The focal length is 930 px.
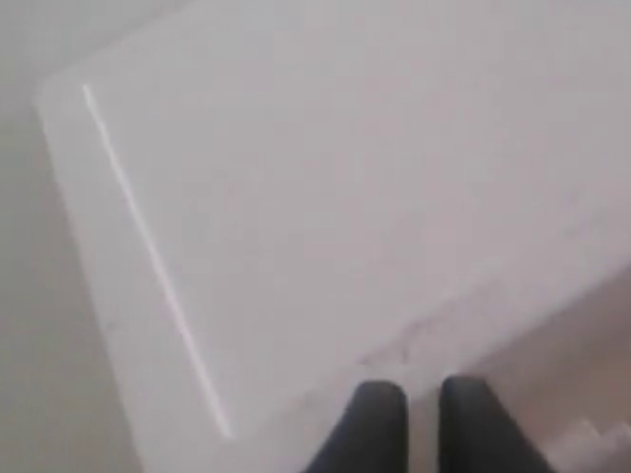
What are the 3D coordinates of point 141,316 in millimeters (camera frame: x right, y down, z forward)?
(-46, 22, 261)

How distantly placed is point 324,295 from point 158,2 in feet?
0.662

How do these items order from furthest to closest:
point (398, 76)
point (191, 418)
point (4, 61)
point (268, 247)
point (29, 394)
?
point (29, 394)
point (4, 61)
point (398, 76)
point (268, 247)
point (191, 418)

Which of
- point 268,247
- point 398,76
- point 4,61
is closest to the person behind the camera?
point 268,247

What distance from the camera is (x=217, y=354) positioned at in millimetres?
241

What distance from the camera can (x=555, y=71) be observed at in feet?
0.901

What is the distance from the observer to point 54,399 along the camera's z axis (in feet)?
1.533

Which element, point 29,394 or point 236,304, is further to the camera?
point 29,394

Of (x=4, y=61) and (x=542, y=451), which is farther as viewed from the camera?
(x=4, y=61)

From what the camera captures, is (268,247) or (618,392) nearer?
(618,392)

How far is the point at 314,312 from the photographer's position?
24.0 centimetres

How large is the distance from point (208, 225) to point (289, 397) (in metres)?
0.081

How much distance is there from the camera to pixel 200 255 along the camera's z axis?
10.85 inches

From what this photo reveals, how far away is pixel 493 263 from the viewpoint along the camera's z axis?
0.227 metres

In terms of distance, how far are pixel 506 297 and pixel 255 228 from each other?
90mm

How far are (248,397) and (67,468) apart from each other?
295 millimetres

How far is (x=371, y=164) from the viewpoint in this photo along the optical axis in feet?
0.911

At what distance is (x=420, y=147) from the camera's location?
274 mm

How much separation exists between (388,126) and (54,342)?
0.233 meters

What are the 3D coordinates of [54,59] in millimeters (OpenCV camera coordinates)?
(-104, -71, 392)

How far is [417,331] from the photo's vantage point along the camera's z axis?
0.714 feet

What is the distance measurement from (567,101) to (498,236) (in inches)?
2.16

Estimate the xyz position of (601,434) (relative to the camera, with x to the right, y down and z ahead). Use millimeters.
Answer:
(75, 52, 240)
